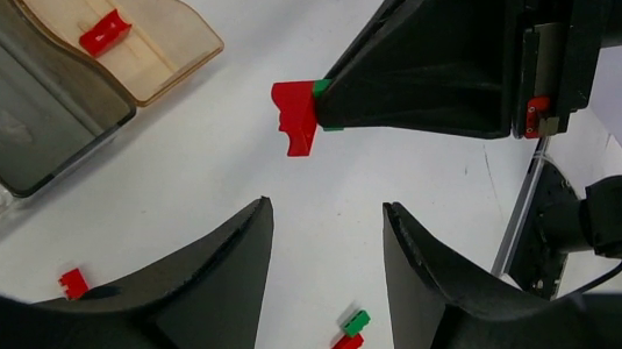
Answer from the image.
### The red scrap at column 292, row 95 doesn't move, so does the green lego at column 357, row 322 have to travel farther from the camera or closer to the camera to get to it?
Closer

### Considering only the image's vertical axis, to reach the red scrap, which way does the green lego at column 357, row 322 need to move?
Up

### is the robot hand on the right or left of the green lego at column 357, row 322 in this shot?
Left

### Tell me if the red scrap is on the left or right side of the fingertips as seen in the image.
Left

